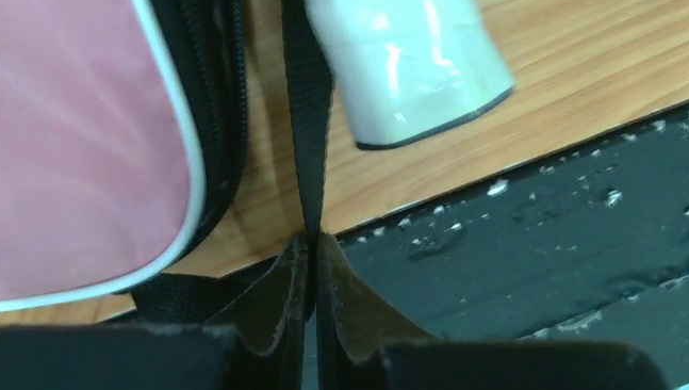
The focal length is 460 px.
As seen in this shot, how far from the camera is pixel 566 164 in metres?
0.16

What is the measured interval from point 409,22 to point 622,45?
0.11 meters

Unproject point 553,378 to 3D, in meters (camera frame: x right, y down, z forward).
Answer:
(0.014, 0.013, 0.033)

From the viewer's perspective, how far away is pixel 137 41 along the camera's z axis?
0.10 metres

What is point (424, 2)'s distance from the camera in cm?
7.1

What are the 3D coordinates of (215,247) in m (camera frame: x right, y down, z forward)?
(-0.042, 0.017, 0.147)

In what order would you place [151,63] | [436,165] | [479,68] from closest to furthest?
[479,68] < [151,63] < [436,165]

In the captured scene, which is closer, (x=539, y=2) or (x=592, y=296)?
(x=539, y=2)

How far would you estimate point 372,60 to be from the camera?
74 mm

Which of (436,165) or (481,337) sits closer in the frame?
(436,165)

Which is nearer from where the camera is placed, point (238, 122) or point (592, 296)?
point (238, 122)

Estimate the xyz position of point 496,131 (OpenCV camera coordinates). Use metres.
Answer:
(0.049, -0.021, 0.151)

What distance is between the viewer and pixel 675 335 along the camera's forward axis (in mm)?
189

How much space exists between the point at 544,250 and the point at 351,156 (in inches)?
3.11

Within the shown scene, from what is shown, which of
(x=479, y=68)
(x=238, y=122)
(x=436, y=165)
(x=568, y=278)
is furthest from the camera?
(x=568, y=278)

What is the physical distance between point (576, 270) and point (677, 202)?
1.68 inches

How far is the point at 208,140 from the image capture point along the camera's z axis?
0.374ft

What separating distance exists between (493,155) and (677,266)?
9.1cm

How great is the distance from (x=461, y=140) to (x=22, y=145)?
0.12 m

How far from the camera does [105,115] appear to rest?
107 mm

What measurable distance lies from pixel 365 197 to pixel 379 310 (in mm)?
67

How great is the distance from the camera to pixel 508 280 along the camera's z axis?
0.17 metres

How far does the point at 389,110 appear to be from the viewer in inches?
2.99
